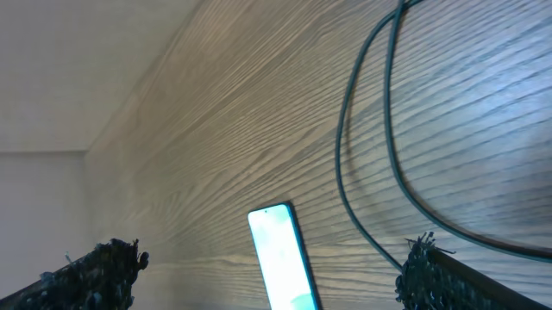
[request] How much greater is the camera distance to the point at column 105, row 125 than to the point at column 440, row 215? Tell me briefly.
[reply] Roughly 20.6 inches farther from the camera.
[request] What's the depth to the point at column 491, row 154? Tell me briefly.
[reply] The depth is 7.7 inches.
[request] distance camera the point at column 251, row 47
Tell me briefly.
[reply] 13.8 inches, roughly.
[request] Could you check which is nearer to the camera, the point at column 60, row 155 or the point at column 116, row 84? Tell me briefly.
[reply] The point at column 116, row 84 is nearer.
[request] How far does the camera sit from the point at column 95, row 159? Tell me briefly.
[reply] Around 32.7 inches.
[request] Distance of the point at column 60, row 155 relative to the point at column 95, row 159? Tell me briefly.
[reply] Straight line: 7.3 inches.
